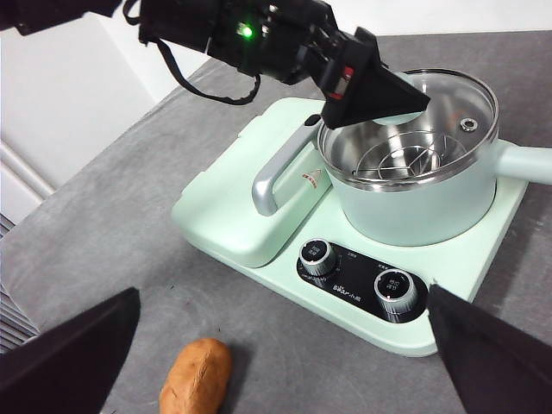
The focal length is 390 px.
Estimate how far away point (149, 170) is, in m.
0.766
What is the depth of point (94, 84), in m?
1.492
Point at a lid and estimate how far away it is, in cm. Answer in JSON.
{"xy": [376, 155], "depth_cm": 38.1}
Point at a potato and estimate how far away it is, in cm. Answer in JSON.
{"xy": [194, 388], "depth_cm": 36.3}
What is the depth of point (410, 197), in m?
0.319
